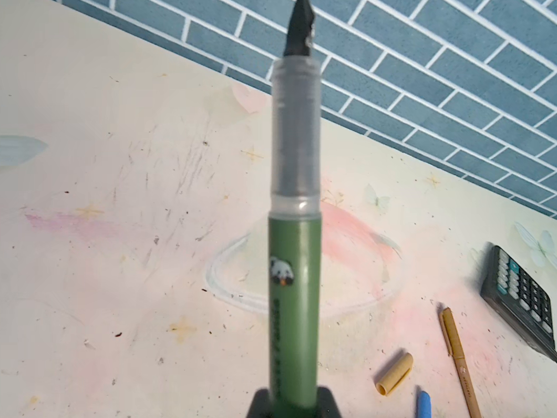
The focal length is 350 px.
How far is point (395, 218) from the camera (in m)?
0.52
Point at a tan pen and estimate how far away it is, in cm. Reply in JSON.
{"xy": [456, 352], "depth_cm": 43.8}
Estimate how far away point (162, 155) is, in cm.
40.0
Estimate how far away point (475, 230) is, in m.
0.59
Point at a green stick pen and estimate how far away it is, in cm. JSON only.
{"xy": [295, 216], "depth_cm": 7.4}
